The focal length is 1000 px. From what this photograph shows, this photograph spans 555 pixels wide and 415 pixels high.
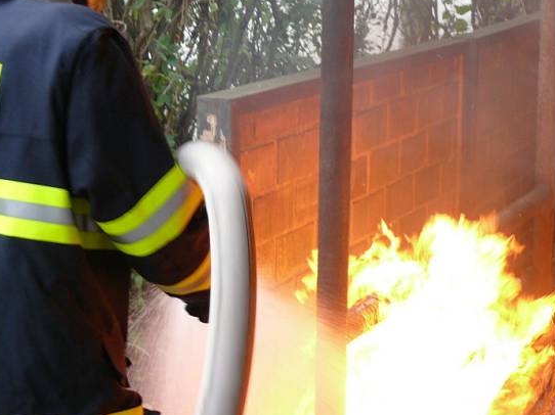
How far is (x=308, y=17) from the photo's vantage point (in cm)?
576

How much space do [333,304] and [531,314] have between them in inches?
46.4

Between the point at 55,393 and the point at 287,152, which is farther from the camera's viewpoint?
the point at 287,152

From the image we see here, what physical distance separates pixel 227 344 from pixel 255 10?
12.5 ft

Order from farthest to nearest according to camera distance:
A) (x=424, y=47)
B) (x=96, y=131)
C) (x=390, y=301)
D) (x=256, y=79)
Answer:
(x=256, y=79) > (x=424, y=47) > (x=390, y=301) > (x=96, y=131)

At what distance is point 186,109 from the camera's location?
16.0 ft

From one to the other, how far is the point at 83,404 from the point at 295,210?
186cm

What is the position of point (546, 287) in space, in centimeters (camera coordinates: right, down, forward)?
(130, 39, 483)

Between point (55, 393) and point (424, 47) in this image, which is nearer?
point (55, 393)

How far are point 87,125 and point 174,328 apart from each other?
2440 millimetres

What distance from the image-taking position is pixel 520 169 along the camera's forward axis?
6.10 metres

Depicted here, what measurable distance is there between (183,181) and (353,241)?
226 centimetres

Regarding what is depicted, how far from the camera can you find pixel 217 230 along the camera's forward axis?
1953mm

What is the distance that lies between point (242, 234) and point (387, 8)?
512 cm

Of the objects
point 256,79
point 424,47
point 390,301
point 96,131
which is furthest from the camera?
point 256,79

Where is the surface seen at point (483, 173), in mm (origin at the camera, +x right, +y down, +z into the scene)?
(1141, -190, 5527)

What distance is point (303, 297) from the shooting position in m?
3.81

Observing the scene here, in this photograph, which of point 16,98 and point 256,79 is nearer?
point 16,98

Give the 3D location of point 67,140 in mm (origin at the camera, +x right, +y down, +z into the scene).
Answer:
(-386, -123, 1848)

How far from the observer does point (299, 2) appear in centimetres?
571

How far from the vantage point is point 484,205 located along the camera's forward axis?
18.3ft

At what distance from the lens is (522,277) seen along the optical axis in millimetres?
5262

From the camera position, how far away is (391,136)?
14.5ft
